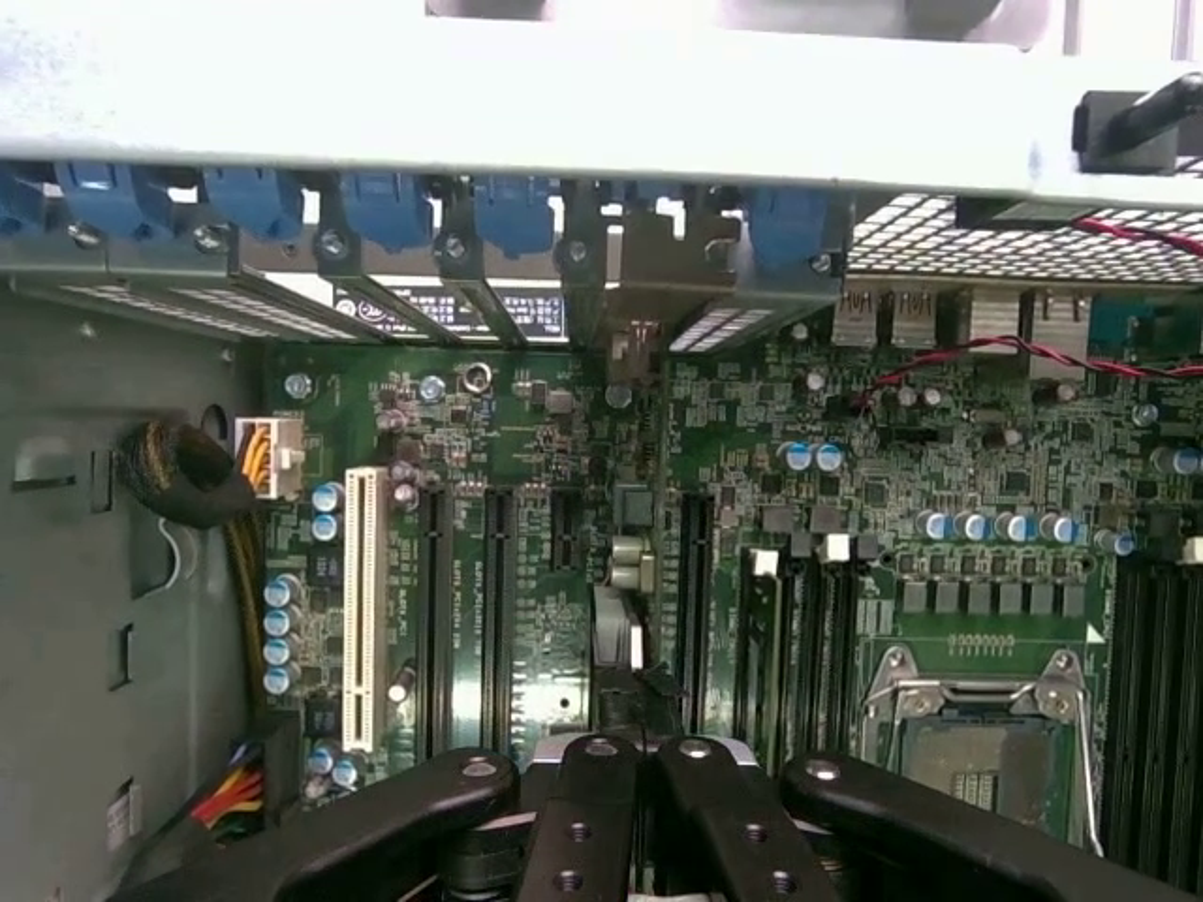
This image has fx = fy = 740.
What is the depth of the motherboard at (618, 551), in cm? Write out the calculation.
Actual size ≈ 27.4 cm
Edges: (268, 531), (1116, 580)
Size in pixels = sqrt((1116 - 268)^2 + (580 - 531)^2) = 849 px
Depth = focal length * actual size / size in pixels = 740 * 27.4 / 849 = 23.9 cm
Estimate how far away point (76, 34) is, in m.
0.079
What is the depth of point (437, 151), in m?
0.081
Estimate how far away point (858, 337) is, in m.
0.217
